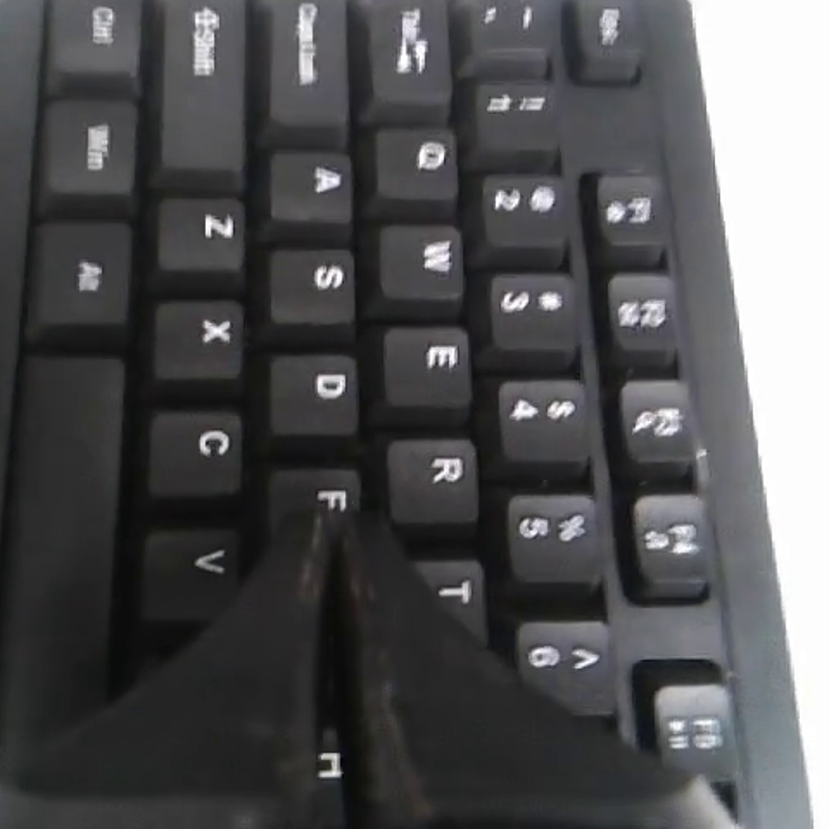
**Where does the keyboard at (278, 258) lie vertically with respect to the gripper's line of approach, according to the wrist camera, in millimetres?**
Up by 42 mm.

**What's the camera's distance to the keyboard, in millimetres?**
Approx. 146 mm.

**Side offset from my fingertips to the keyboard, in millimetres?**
Left by 8 mm.

